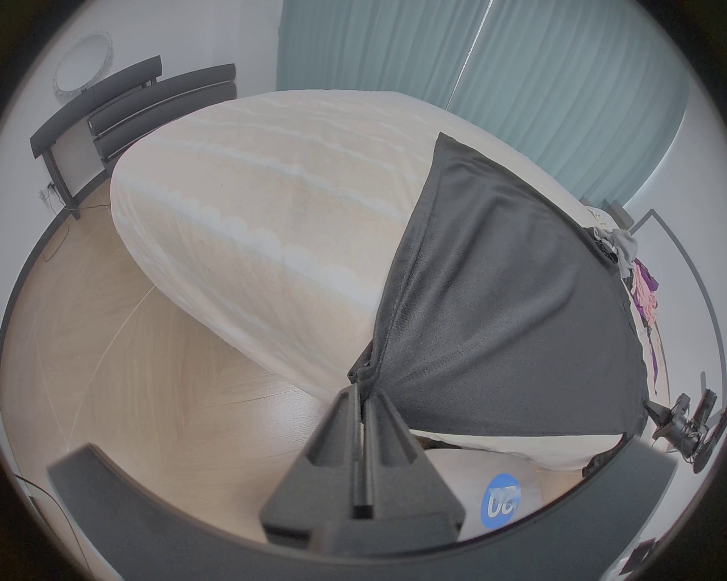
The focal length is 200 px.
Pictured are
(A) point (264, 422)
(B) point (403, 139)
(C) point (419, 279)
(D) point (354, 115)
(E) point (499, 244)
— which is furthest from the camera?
(A) point (264, 422)

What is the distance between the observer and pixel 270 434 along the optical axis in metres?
0.370

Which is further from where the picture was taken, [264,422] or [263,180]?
[264,422]

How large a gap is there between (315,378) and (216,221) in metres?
0.164

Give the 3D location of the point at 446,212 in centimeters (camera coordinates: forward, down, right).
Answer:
(16.5, -7.2, 7.6)

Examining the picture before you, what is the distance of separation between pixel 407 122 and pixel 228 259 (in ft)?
1.485

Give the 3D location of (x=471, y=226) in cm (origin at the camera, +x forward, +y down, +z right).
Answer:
(16.0, -5.9, 9.8)

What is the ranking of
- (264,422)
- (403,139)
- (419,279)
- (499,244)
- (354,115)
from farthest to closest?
(264,422) → (354,115) → (403,139) → (499,244) → (419,279)

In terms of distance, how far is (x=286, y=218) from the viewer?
12.6cm

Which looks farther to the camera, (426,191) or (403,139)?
(403,139)

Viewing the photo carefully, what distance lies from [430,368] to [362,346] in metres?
0.043

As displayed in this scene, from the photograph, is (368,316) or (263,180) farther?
(263,180)

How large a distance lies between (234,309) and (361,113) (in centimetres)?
41.1

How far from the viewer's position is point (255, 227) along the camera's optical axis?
0.393 feet

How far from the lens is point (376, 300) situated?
0.373 feet

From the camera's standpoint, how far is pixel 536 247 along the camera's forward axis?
6.89 inches

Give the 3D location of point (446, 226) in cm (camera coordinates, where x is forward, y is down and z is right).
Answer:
(15.4, -5.5, 7.0)

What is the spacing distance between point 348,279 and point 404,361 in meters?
0.057

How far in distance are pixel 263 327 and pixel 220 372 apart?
1.342 ft

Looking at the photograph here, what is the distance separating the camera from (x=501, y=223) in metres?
0.179

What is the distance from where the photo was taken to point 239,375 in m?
0.412

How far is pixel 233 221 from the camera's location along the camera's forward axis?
0.120m

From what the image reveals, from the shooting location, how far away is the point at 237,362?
0.426m
